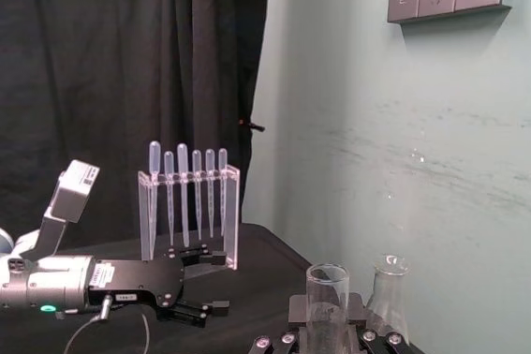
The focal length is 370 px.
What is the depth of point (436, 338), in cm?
81.0
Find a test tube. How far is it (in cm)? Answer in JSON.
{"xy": [325, 313], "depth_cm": 14.6}
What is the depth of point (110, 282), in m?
0.40
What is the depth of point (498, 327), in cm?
68.2
